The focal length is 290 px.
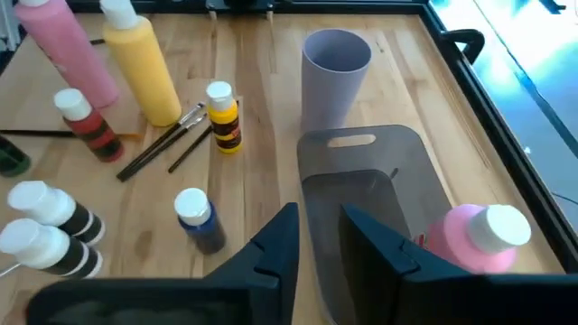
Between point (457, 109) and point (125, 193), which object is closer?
point (125, 193)

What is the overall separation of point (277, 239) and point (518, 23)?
297.1 cm

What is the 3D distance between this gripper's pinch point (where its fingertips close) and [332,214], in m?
0.249

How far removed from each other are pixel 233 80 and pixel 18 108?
0.300 meters

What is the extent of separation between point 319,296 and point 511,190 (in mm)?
297

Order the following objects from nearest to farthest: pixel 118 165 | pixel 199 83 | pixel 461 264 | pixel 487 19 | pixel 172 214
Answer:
pixel 461 264 → pixel 172 214 → pixel 118 165 → pixel 199 83 → pixel 487 19

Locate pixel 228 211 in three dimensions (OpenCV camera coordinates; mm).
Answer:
(-80, 59, 346)

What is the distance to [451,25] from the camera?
85.15 inches

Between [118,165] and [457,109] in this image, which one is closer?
[118,165]

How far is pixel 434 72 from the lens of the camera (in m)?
0.509

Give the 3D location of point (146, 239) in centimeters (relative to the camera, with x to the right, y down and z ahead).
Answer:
(-16.5, 8.6, 32.1)

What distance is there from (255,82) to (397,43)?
28.5cm

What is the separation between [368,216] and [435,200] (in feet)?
0.783

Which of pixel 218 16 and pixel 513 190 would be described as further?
pixel 218 16

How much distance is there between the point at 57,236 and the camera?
244mm

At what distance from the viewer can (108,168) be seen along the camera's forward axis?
1.197ft

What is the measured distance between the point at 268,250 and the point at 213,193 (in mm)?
305

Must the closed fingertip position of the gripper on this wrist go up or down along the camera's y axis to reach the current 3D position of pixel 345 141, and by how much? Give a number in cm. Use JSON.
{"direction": "up", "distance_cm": 4.3}

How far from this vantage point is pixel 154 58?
0.327 m

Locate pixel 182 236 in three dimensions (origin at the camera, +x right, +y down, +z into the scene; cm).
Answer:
(-12.6, 8.4, 32.6)

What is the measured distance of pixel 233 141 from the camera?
370 millimetres

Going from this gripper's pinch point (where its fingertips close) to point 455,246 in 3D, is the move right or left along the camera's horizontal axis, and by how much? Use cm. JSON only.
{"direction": "right", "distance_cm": 9.7}

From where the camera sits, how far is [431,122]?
44.5cm

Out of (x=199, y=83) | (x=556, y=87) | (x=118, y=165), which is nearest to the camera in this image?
(x=118, y=165)

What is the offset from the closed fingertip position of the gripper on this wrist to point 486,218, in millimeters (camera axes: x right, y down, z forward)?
(107, 16, 70)

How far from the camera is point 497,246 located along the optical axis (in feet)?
0.574

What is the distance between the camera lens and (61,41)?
0.327 m
